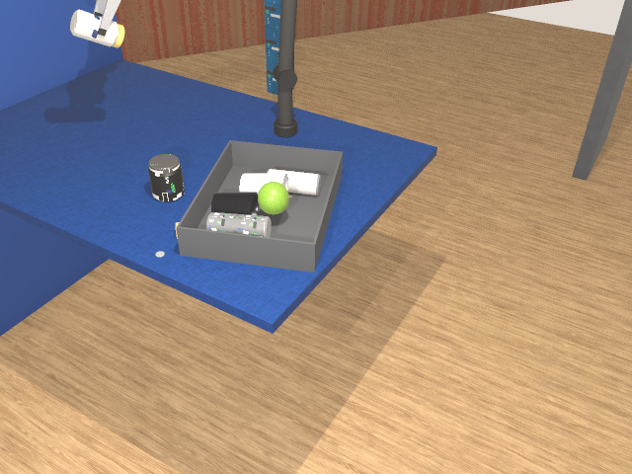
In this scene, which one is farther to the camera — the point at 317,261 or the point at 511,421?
the point at 511,421

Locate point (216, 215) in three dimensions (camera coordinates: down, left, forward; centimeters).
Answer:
(-4.6, 21.5, 136.4)

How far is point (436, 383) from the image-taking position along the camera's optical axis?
2081mm

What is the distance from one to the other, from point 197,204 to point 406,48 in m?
3.53

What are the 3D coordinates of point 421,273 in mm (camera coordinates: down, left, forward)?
(146, -425, 2538)

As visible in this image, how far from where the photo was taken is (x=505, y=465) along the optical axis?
183.8cm

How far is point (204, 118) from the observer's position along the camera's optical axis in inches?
75.33

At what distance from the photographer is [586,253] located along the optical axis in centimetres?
266.1

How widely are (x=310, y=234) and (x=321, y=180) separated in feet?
0.79

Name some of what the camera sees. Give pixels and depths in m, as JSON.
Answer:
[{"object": "jar", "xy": [91, 29], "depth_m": 1.467}]

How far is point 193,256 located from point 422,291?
128.5cm

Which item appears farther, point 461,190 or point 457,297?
point 461,190

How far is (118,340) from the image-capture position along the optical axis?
221.4 centimetres

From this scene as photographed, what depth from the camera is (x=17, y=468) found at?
5.921 ft

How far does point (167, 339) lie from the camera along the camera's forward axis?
7.290ft

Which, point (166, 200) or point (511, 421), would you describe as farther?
point (511, 421)

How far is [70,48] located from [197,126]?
0.59 m

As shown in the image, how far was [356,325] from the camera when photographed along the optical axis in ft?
7.52
